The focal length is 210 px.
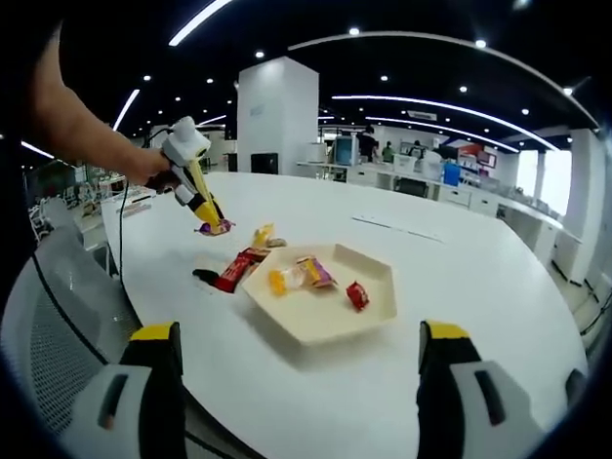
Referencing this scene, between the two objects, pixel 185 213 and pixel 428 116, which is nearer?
pixel 185 213

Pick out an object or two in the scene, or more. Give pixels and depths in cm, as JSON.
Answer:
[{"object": "tray", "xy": [328, 308], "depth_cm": 25.9}, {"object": "purple packet", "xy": [215, 228], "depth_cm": 34.2}]

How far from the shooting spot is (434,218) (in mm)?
663

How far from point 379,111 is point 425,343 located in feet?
22.991

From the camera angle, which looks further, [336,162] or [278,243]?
[336,162]

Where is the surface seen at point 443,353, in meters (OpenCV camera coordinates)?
(0.060, 0.053, 0.062)

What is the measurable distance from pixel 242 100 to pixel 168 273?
356.2 centimetres

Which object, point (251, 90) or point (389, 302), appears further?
point (251, 90)

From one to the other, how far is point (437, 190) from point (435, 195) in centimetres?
12.6

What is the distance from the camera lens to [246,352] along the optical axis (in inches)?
7.48

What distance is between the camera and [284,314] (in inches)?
9.62

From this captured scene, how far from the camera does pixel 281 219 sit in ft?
1.928

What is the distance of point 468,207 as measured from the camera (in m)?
1.794

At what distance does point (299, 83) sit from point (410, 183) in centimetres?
244.7

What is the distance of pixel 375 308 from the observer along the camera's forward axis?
0.255 m

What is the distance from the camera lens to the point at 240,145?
319.0 cm

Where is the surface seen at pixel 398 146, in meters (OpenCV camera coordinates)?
(2.994, -2.686, 5.764)

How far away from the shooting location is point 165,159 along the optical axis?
276mm
